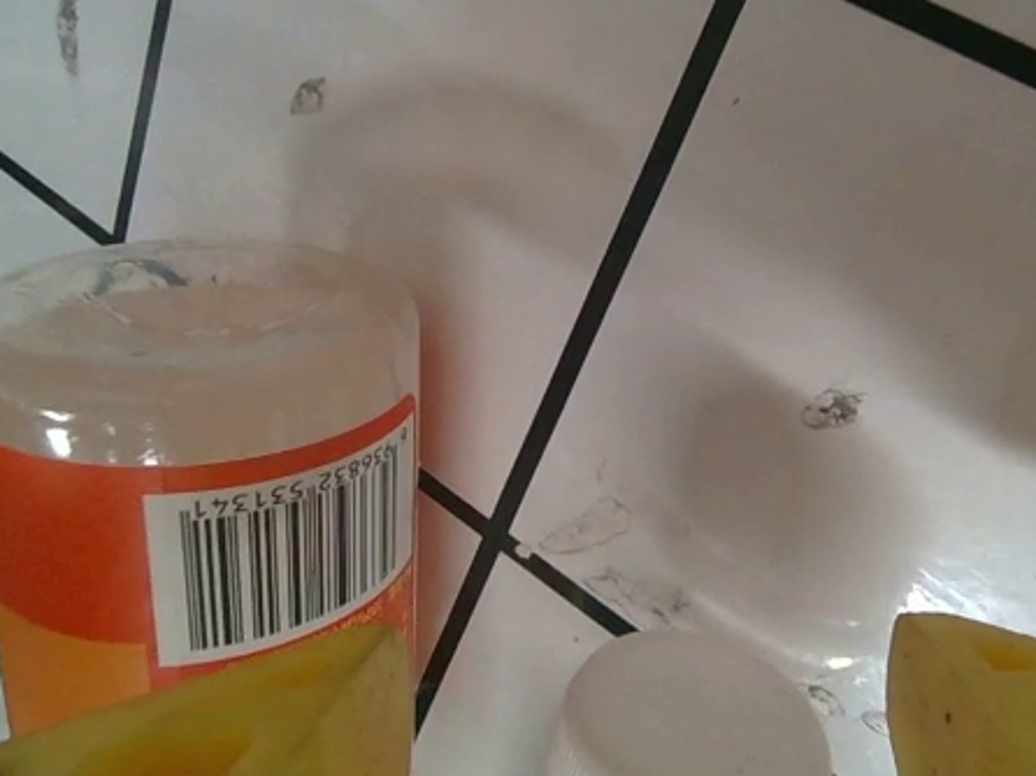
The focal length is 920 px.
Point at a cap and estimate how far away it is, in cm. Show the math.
Location: (688, 760)
Endpoints: (551, 752), (828, 752)
Size in pixels = 828 - 551 = 277 px
Real size: about 3.1 cm
Distance = focal length * real size / size in pixels = 920 * 3.1 / 277 = 10.3 cm
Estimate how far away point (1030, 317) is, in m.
0.110
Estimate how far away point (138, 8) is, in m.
0.167
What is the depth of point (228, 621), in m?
0.110
